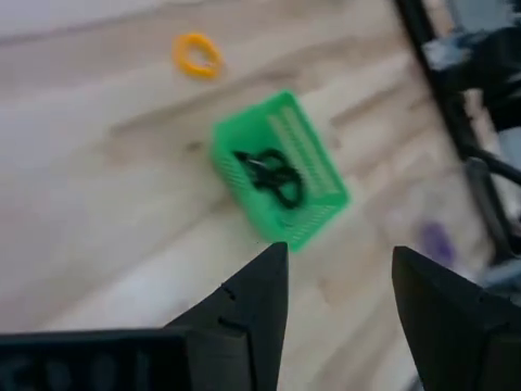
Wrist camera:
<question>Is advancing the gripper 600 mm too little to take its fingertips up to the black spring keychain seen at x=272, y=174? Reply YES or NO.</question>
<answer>NO.</answer>
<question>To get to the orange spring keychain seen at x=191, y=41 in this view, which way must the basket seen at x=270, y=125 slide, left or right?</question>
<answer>left</answer>
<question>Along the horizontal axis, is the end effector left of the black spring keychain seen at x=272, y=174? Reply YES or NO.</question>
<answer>NO.</answer>
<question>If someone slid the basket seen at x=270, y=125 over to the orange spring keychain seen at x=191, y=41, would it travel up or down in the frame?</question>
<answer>up</answer>
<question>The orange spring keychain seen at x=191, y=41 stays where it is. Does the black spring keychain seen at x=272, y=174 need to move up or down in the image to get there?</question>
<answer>up</answer>
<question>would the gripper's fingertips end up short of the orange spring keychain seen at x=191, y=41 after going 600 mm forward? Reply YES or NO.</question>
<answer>NO.</answer>
